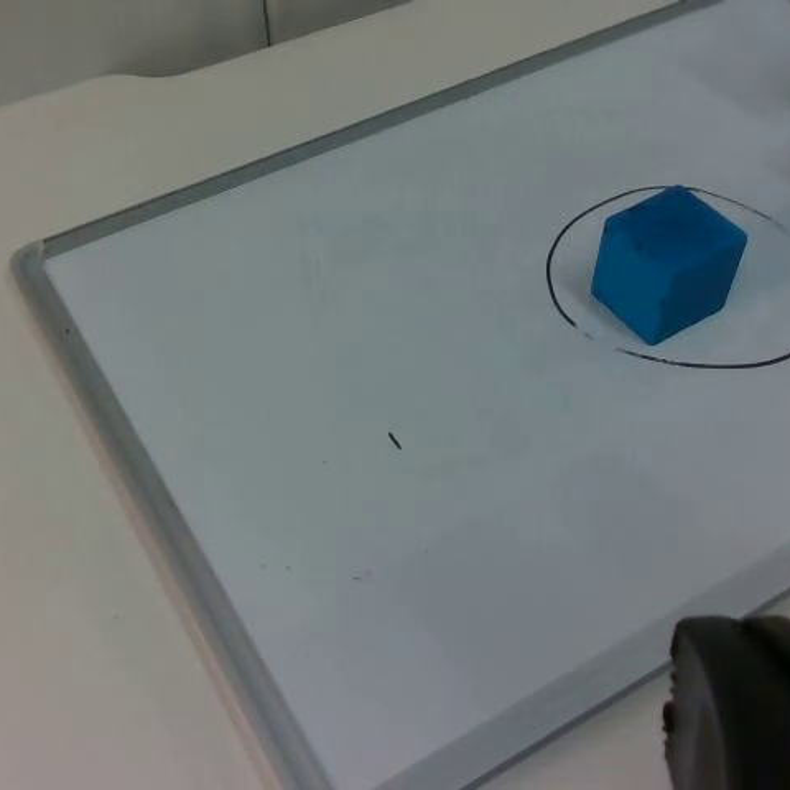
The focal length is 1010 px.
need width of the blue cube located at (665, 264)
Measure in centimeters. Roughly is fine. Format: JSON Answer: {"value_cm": 7}
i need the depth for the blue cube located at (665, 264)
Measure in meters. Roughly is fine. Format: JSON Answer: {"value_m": 0.48}
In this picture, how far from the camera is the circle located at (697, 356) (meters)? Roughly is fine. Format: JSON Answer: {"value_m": 0.51}
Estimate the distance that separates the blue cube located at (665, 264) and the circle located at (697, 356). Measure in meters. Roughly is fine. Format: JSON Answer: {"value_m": 0.06}
